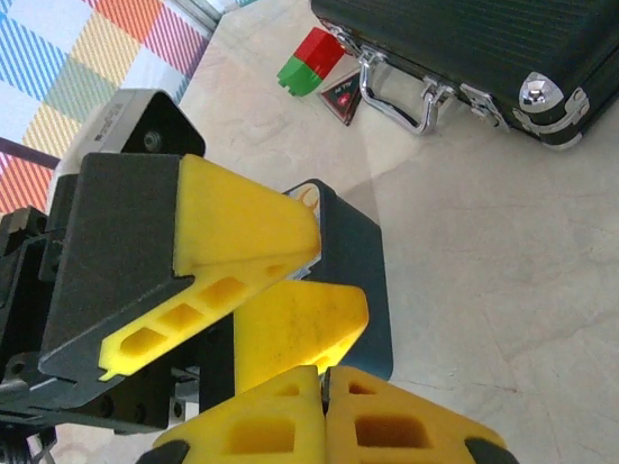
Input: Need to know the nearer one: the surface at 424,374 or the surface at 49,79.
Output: the surface at 424,374
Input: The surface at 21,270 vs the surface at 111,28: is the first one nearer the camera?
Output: yes
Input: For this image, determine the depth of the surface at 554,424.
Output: 21.9 centimetres
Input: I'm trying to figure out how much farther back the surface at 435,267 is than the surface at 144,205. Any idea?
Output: 19.1 centimetres
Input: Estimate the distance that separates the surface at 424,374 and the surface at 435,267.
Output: 7.0 centimetres
